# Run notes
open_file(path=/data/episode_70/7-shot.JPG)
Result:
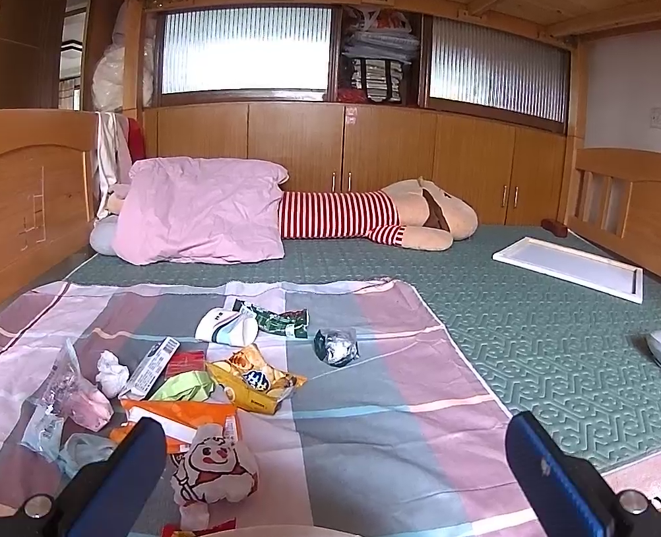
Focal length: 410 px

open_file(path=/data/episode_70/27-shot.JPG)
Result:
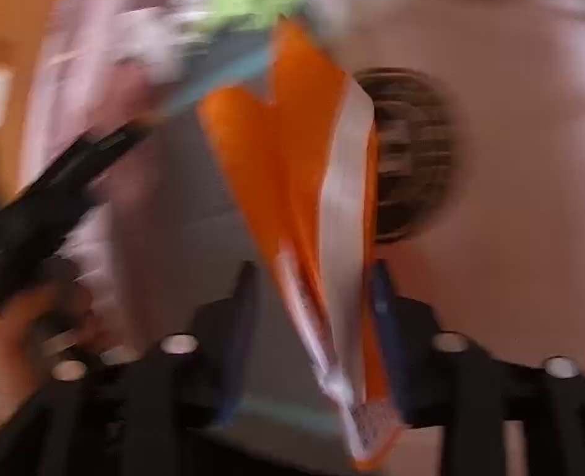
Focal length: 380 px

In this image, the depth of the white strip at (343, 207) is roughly 12 cm.
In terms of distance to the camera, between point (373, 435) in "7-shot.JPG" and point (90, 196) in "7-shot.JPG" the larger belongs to point (90, 196) in "7-shot.JPG".
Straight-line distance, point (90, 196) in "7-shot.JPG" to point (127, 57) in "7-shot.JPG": 67 cm.
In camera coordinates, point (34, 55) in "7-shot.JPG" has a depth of 200 cm.
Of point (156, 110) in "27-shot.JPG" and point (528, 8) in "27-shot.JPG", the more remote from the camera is point (156, 110) in "27-shot.JPG".
